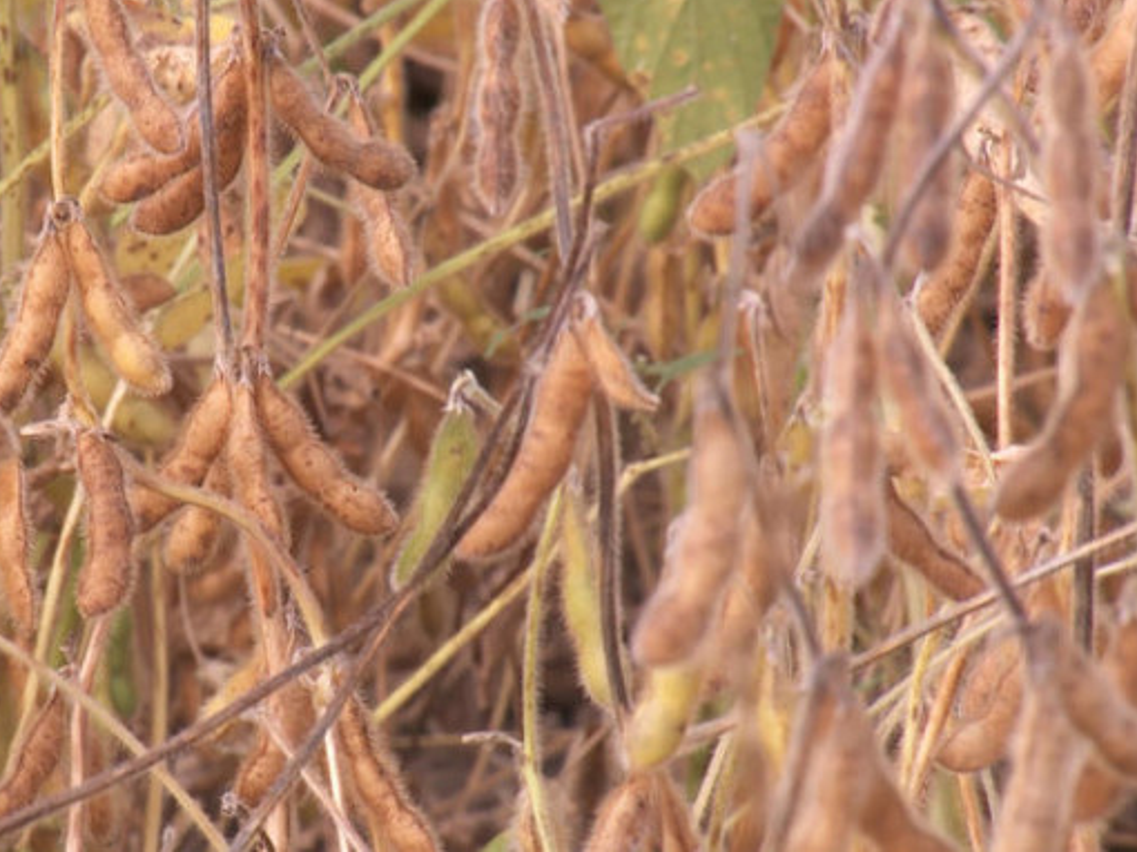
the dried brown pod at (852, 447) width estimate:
1.0cm.
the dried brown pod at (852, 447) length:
4.8cm.
